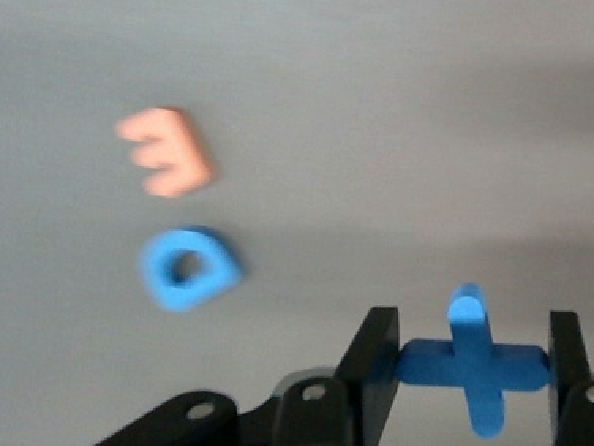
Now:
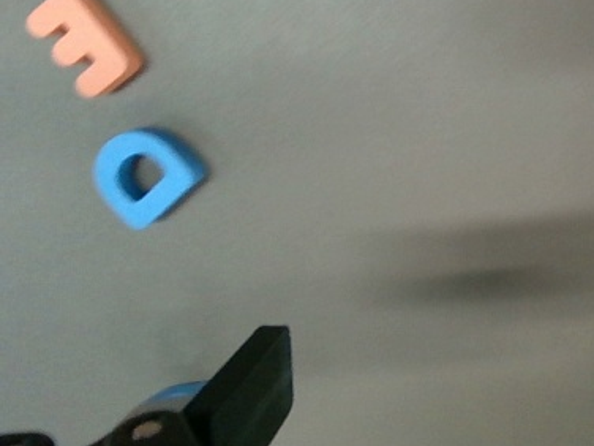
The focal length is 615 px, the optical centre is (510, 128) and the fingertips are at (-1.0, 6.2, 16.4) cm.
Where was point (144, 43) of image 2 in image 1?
[217, 159]
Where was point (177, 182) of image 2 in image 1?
[218, 279]
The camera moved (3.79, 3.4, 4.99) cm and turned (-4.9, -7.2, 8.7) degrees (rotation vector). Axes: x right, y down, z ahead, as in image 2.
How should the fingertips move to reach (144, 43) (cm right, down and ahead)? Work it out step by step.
In image 1: (217, 159)
Lens distortion: small
Corrected for the turn = (217, 159) rotated by (4.9, 7.2, -8.7) degrees = (311, 142)
Shift in x = 311 - 144 = 167 px
Pixels from centre = 311 - 510 = -199 px
Depth = (focal length * move right - pixels from centre * move ahead) / shift = (615 * 3.79 - (-199) * 4.99) / 167 = (2330.85 - (-993.01)) / 167 = 3323.86 / 167 = 19.9 cm
Right of the camera ~ -12.0 cm
Down from the camera ~ -2.8 cm
Offset = (right, down, depth) - fingertips = (-12.0, -2.8, 19.9) - (-1.0, 6.2, 16.4) = (-11.0, -9.0, 3.5) cm
Would closing now pinch that exact spot? no
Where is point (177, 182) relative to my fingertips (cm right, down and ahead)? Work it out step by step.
In image 1: (218, 279)
Lens distortion: small
Corrected for the turn = (218, 279) rotated by (4.9, 7.2, -8.7) degrees = (332, 252)
Shift in x = 332 - 177 = 155 px
Pixels from centre = 332 - 510 = -178 px
Depth = (focal length * move right - pixels from centre * move ahead) / shift = (615 * 3.79 - (-178) * 4.99) / 155 = (2330.85 - (-888.22)) / 155 = 3219.07 / 155 = 20.8 cm
Right of the camera ~ -11.4 cm
Down from the camera ~ 1.9 cm
Offset = (right, down, depth) - fingertips = (-11.4, 1.9, 20.8) - (-1.0, 6.2, 16.4) = (-10.4, -4.3, 4.4) cm
Would closing now pinch that exact spot? no
